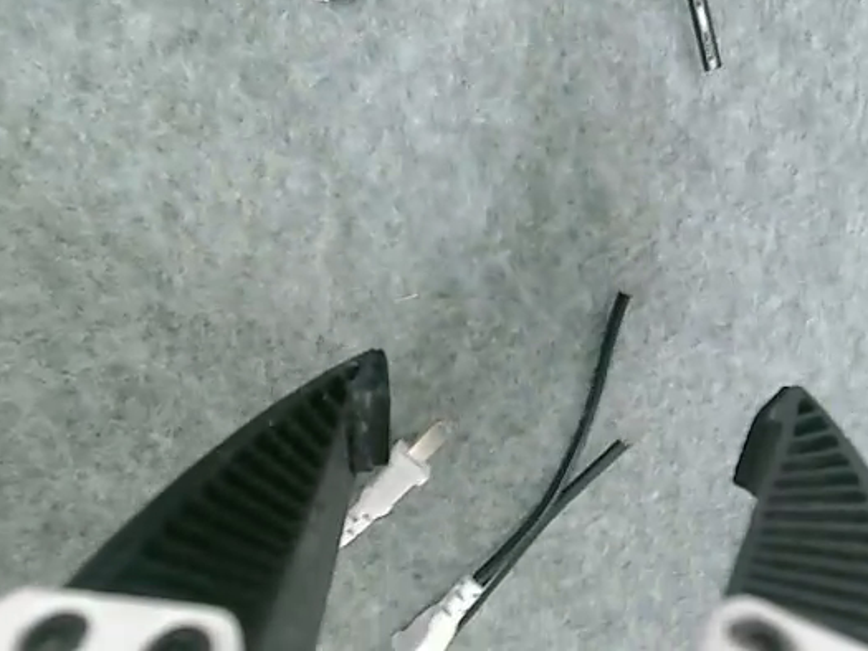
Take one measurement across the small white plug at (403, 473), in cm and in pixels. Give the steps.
Physical span ≈ 4.8 cm
Edges: (360, 535), (438, 424)
Span in the image = √((438 - 360)² + (535 - 424)²) = 136 px
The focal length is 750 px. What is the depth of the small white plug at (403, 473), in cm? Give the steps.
Depth = focal length × physical span / span in the image = 750 × 4.8 / 136 = 26.5 cm
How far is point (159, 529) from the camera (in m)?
0.086
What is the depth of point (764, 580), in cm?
8.5
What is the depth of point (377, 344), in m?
0.250
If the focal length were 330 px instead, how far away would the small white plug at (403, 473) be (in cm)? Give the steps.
Depth = focal length × physical span / span in the image = 330 × 4.8 / 136 = 11.6 cm
